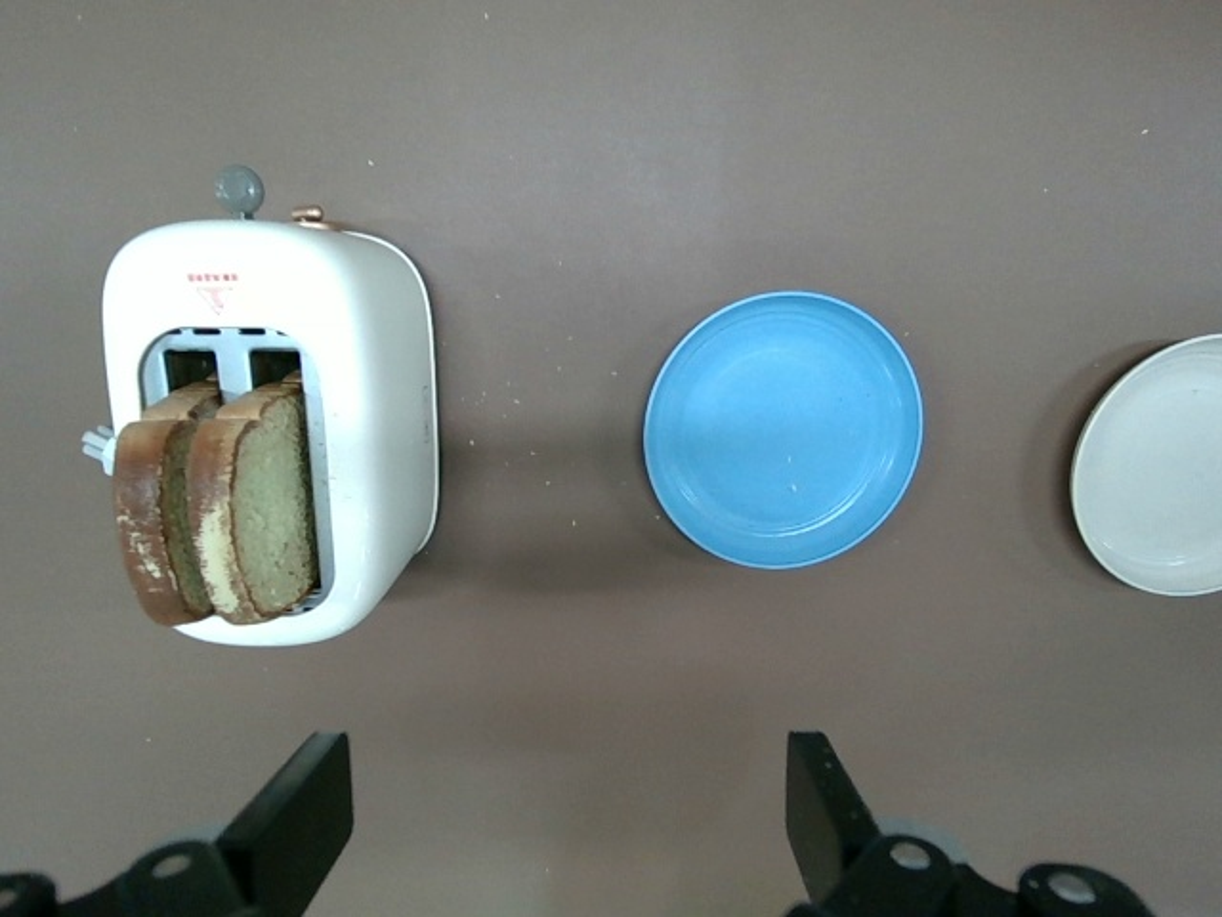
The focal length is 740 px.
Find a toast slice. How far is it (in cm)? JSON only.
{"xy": [249, 469], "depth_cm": 32.7}
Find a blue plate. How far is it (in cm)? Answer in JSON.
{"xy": [783, 415], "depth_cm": 53.8}
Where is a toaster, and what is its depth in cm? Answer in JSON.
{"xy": [243, 300], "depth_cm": 35.3}
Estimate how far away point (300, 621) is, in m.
0.393
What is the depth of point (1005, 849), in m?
0.638
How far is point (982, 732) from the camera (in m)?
0.610
